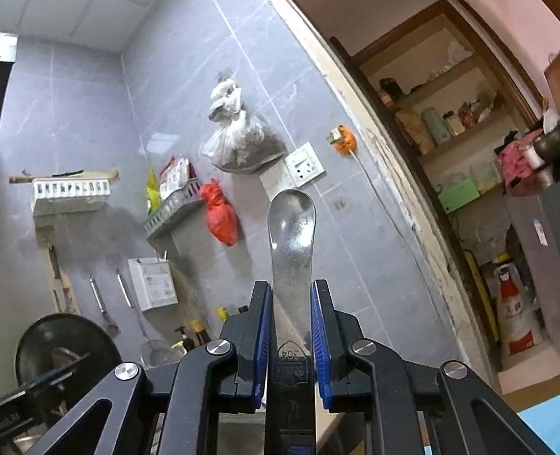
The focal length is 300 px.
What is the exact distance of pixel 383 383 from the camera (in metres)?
0.07

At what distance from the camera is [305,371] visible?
0.10m

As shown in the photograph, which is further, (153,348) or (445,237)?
(153,348)

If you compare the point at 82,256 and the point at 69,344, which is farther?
the point at 82,256

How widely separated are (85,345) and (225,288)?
476 mm

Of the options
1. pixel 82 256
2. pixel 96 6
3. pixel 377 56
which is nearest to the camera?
pixel 82 256

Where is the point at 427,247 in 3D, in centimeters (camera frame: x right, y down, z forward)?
(32.9, 4.7, 61.7)

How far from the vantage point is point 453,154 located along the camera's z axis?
167.4 cm

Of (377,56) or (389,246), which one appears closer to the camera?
(389,246)

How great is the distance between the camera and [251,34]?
30.61 inches

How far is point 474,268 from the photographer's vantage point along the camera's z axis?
4.494 ft

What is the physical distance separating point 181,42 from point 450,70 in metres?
1.59

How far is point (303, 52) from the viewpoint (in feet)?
2.31

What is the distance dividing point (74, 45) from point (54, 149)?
0.65 meters

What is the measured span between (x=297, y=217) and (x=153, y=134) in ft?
3.64

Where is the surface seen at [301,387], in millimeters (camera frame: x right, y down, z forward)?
(7, 55, 93)

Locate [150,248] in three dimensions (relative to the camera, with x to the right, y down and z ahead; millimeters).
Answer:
(-443, 75, 970)

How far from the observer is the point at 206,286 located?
994 mm

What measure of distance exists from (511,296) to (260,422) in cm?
138.1

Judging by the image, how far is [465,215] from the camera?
1.60m

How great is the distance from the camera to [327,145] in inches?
27.79

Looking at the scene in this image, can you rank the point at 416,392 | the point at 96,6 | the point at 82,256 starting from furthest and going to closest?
the point at 96,6 > the point at 82,256 > the point at 416,392

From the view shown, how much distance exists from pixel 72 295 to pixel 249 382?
0.84 meters
